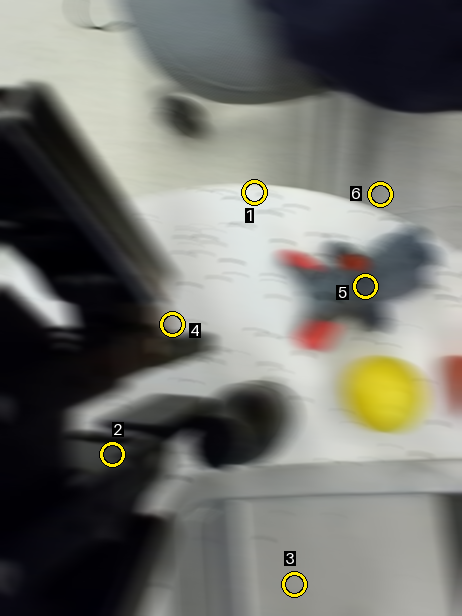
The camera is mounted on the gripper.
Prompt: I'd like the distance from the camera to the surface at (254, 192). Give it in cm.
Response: 27.8 cm

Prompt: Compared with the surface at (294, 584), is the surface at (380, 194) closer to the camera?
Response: no

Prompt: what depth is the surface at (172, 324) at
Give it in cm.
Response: 27.5 cm

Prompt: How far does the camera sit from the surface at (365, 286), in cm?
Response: 21.5 cm

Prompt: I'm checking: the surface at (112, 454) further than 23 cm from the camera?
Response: no

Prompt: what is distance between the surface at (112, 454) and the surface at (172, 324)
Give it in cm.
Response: 16.6 cm

